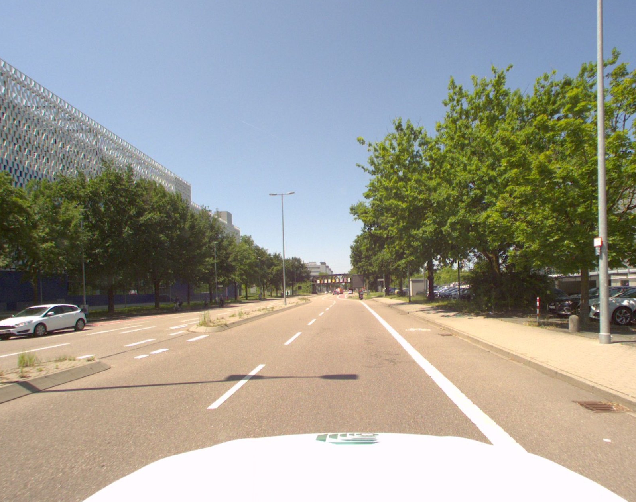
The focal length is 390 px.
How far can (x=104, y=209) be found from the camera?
47.9 metres

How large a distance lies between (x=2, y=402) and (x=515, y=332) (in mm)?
11752

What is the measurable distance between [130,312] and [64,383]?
4362 cm

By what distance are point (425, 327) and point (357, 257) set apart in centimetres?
5640

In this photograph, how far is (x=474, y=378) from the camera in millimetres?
6234

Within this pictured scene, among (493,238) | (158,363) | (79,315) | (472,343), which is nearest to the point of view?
(158,363)

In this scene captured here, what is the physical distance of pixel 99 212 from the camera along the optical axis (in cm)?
4171

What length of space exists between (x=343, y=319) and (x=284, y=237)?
1767cm

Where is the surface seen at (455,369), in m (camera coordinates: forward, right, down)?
(7.00, 2.61, 2.22)

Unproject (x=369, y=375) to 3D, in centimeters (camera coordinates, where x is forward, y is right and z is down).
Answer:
(662, 91, 218)

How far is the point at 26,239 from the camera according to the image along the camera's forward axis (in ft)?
91.4

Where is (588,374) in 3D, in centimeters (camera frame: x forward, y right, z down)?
(581, 437, 196)

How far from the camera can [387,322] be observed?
1716 centimetres

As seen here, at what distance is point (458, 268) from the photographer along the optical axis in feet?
89.3

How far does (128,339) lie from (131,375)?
735cm

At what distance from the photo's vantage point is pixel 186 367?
7773mm

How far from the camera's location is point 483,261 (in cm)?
2142

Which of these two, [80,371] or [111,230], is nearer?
[80,371]

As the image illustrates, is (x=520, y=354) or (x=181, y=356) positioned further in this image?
(x=181, y=356)

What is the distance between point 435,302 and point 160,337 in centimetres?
2237

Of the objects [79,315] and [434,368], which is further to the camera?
[79,315]

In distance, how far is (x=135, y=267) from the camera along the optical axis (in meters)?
42.8

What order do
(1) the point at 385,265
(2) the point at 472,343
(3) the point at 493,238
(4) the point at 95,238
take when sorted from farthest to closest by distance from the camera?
(1) the point at 385,265 > (4) the point at 95,238 > (3) the point at 493,238 > (2) the point at 472,343
